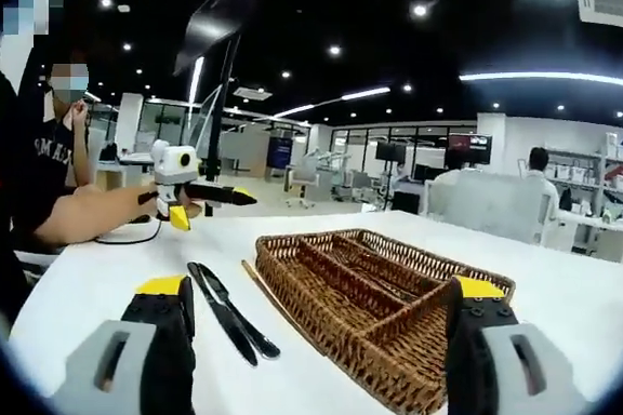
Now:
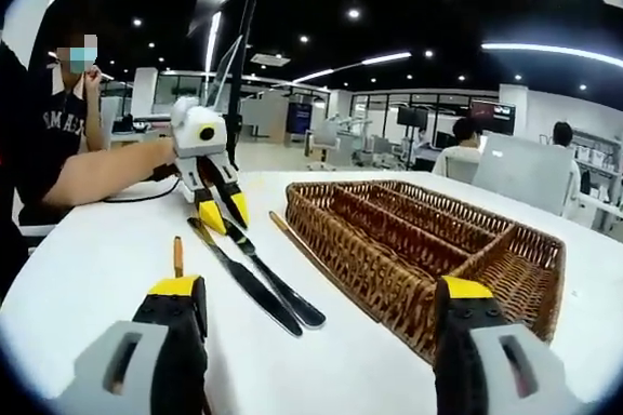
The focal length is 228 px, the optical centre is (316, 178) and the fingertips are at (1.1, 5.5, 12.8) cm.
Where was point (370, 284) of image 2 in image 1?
[317, 326]
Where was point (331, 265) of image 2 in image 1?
[290, 309]
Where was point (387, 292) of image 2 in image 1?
[329, 333]
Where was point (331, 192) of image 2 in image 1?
[297, 243]
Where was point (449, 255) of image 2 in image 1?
[389, 303]
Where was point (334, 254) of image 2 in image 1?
[292, 301]
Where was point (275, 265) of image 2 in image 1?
[242, 308]
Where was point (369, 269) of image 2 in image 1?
[316, 315]
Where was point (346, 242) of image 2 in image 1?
[299, 294]
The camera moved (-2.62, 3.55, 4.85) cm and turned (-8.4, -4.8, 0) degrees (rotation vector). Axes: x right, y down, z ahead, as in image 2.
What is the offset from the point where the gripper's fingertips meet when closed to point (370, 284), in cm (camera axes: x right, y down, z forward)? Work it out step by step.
Same point in image 1: (317, 326)
Lens distortion: too large to triangulate
Estimated depth ≈ 16.6 cm
Right of the camera ≈ 4.3 cm
Down from the camera ≈ 8.6 cm
Offset = (right, down, depth) - fingertips = (4.3, 8.6, 16.6) - (1.1, 5.5, 12.8) = (3.2, 3.1, 3.8) cm
Would the fingertips close on that exact spot? no
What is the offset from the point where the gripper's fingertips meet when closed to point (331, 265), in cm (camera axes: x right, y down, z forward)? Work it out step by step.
Same point in image 1: (290, 309)
Lens distortion: too large to triangulate
Estimated depth ≈ 21.9 cm
Right of the camera ≈ 1.5 cm
Down from the camera ≈ 8.8 cm
Offset = (right, down, depth) - fingertips = (1.5, 8.8, 21.9) - (1.1, 5.5, 12.8) = (0.4, 3.3, 9.1) cm
Would the fingertips close on that exact spot? no
